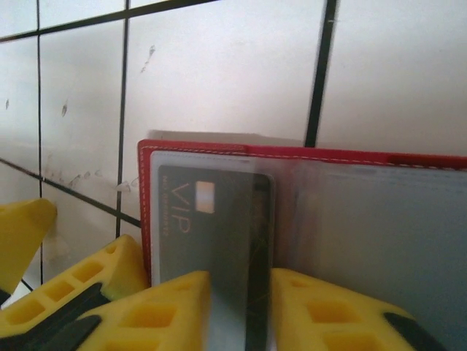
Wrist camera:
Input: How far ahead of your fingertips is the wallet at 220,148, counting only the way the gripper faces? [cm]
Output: Along the tool axis, the wallet at 220,148 sits beyond the tool tip by 3.3cm.
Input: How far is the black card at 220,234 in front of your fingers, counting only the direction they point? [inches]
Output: Ignoring sideways offset, the black card at 220,234 is ahead of the fingertips along the gripper's pointing direction by 0.7in.
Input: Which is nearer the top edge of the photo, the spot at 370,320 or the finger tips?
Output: The finger tips are closer to the top edge than the spot at 370,320.
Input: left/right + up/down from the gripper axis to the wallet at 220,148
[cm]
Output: The in-plane displacement from the gripper axis to the wallet at 220,148 amounts to 0.7cm left and 3.5cm up.
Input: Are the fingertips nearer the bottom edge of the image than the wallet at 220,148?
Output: Yes.
